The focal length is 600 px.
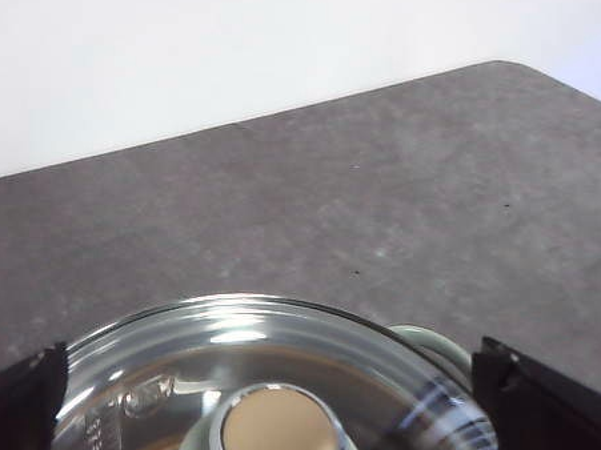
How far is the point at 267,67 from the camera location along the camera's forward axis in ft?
2.450

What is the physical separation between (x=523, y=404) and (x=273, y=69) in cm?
68.6

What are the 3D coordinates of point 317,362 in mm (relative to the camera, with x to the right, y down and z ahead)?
(9, 73, 317)

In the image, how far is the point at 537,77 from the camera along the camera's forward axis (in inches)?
39.01

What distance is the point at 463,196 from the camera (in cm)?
69.0

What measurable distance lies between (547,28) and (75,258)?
905 millimetres

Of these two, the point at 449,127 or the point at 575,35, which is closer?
the point at 449,127

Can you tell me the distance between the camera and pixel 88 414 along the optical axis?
0.912 ft

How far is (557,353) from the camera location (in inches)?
20.20

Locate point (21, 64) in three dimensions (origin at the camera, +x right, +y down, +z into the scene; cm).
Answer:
(-26.2, -15.1, 56.4)

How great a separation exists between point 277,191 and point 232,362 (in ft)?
1.163

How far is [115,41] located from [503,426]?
0.581 m

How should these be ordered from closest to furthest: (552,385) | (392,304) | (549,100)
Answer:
(552,385) → (392,304) → (549,100)

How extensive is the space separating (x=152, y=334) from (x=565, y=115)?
772 mm

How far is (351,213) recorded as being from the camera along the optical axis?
0.638 meters

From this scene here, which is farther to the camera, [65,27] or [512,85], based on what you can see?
[512,85]

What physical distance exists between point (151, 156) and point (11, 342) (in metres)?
0.288

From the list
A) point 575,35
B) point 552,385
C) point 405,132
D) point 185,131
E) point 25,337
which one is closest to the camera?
point 552,385

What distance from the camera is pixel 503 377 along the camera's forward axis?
0.391 feet

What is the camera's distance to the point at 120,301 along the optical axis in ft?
1.629

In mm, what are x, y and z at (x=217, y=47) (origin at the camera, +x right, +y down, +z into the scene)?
(-94, -201, 686)

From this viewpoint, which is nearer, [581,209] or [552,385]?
[552,385]

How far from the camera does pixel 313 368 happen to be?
0.318 m
